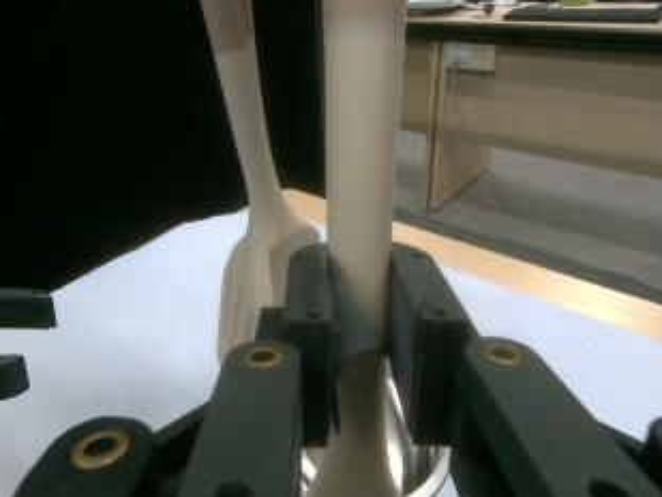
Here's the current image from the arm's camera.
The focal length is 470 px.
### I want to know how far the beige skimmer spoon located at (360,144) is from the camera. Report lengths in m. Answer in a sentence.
The distance between the lens and the beige skimmer spoon located at (360,144) is 0.079 meters.

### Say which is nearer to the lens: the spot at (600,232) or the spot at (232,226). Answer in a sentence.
Checking the spot at (600,232) against the spot at (232,226), the one with less depth is the spot at (232,226).

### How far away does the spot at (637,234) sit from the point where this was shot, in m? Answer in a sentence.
Relative to the camera, the spot at (637,234) sits at a depth of 1.534 meters.

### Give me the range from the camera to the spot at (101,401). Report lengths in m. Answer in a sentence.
Relative to the camera, the spot at (101,401) sits at a depth of 0.381 meters.

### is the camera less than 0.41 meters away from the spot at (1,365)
Yes.

